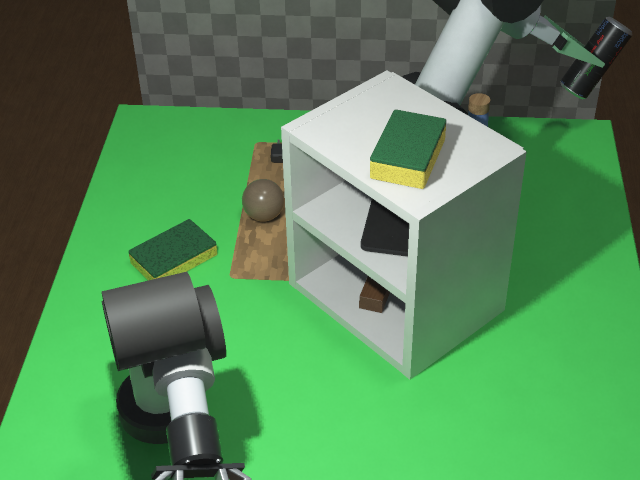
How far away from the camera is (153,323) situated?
3.810 ft

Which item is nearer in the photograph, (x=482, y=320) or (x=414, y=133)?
(x=414, y=133)

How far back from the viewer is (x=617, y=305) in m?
1.579

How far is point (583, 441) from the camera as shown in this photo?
140.2cm

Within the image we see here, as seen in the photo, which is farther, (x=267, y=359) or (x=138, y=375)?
(x=267, y=359)

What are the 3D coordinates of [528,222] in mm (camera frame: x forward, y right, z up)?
(1716, 327, 27)

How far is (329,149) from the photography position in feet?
4.570

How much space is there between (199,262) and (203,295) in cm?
40.6

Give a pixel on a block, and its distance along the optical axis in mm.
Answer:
[373, 296], 1545 mm

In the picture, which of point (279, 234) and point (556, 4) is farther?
point (556, 4)

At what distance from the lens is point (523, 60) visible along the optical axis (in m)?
2.062

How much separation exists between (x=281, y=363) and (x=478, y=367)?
0.887ft

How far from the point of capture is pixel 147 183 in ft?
5.918

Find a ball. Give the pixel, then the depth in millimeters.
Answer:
[263, 200], 1681 millimeters

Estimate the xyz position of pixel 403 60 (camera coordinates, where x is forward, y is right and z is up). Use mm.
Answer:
(2083, 159, 342)

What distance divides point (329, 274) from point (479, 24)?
429 mm

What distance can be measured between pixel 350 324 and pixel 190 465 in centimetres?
43.5

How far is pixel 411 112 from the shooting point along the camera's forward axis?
1.392 meters

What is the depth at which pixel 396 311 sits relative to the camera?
5.108 feet
